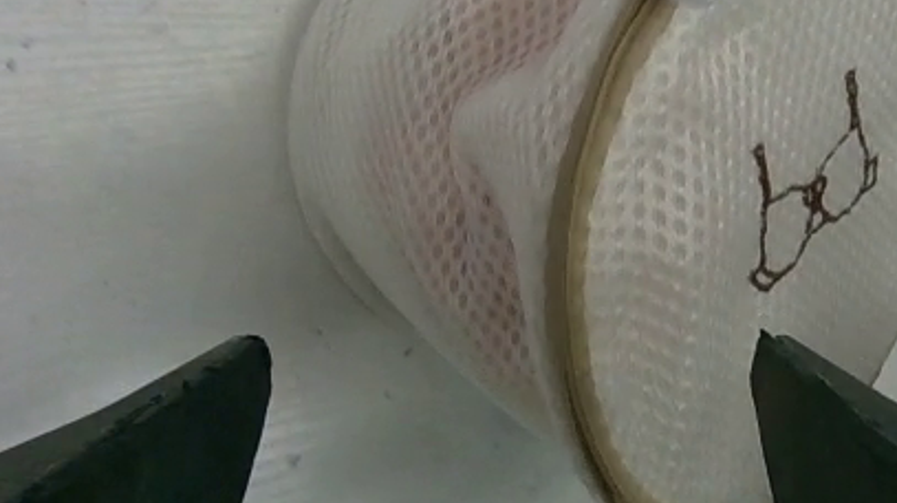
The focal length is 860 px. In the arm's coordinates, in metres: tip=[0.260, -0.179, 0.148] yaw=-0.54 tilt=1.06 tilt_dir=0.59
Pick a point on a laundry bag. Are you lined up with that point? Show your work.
Laundry bag: at (602, 151)
Going straight down, the gripper lands at: (254, 306)
Gap right in the picture ≈ 0.019 m
Gap up in the picture ≈ 0.035 m
Picture right, in the arm's axes = (cos(yaw), sin(yaw)) = (cos(-0.54), sin(-0.54)) = (0.858, -0.514)
Picture up, in the arm's axes = (-sin(yaw), cos(yaw)) = (0.514, 0.858)
Move = gap right × picture right + gap up × picture up = 0.019 × (0.858, -0.514) + 0.035 × (0.514, 0.858) = (0.034, 0.020) m
New position = tip + move = (0.260, -0.179) + (0.034, 0.020) = (0.294, -0.159) m
Length of the move = √(0.034² + 0.020²) = 0.039 m
Lined up (within 0.02 m)? 0.039 ≥ 0.02, so no
